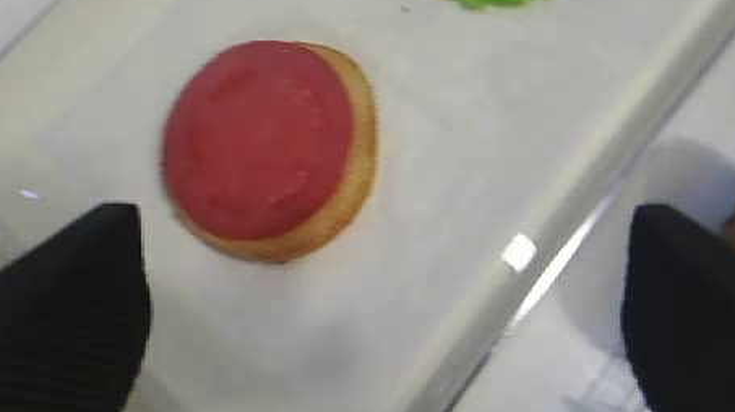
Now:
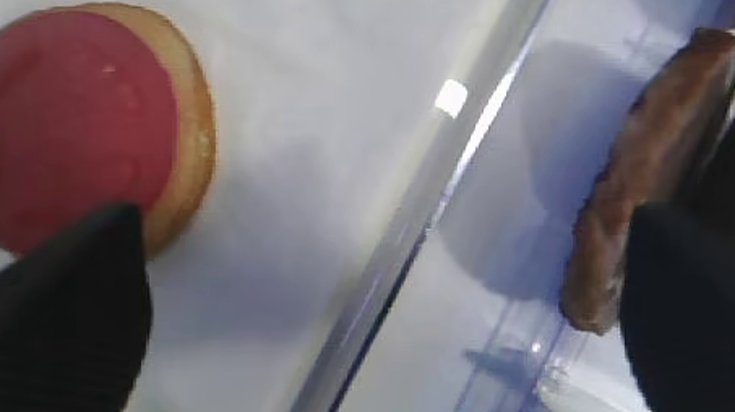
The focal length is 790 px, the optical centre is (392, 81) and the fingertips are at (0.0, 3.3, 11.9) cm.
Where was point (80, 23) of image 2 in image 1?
[290, 55]
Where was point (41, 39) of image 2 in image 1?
[256, 63]
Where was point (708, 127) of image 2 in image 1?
out of view
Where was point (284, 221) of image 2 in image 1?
[421, 245]
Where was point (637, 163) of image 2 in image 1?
out of view
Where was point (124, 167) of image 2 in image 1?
[302, 174]
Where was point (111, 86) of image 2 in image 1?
[304, 108]
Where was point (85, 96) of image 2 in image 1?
[282, 112]
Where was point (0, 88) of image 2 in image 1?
[216, 95]
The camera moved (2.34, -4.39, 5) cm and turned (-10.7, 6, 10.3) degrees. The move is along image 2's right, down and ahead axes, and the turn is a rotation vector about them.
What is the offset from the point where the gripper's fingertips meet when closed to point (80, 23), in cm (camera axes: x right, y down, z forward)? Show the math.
In image 1: (290, 55)
Lens distortion: small
Without the rotation = (290, 55) rotated by (10.7, -6, -10.3) degrees = (185, -69)
Parallax in x = 185 - 80 = 105 px
Pixels from centre = 185 - 392 = -207 px
Depth = (focal length * move right - pixels from centre * move ahead) / parallax = (790 * 2.34 - (-207) * 5) / 105 = (1848.6 - (-1035)) / 105 = 2883.6 / 105 = 27.5 cm
Right of the camera = (x - centre x) * depth / focal length = (80 - 392) * 27.5 / 790 = -10.9 cm
Down from the camera = (y - centre y) * depth / focal length = (23 - 81) * 27.5 / 790 = -2.0 cm
From the fingertips = (right, down, depth) - fingertips = (-10.9, -2.0, 27.5) - (0.0, 3.3, 11.9) = (-10.9, -5.3, 15.6) cm
Is that point where the fingertips would close? no
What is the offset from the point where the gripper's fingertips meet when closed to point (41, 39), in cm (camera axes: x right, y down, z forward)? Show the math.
In image 1: (256, 63)
Lens distortion: small
Without the rotation = (256, 63) rotated by (10.7, -6, -10.3) degrees = (151, -55)
Parallax in x = 151 - 41 = 110 px
Pixels from centre = 151 - 392 = -241 px
Depth = (focal length * move right - pixels from centre * move ahead) / parallax = (790 * 2.34 - (-241) * 5) / 110 = (1848.6 - (-1205)) / 110 = 3053.6 / 110 = 27.8 cm
Right of the camera = (x - centre x) * depth / focal length = (41 - 392) * 27.8 / 790 = -12.4 cm
Down from the camera = (y - centre y) * depth / focal length = (39 - 81) * 27.8 / 790 = -1.5 cm
From the fingertips = (right, down, depth) - fingertips = (-12.4, -1.5, 27.8) - (0.0, 3.3, 11.9) = (-12.4, -4.8, 15.9) cm
Is that point where the fingertips would close? no
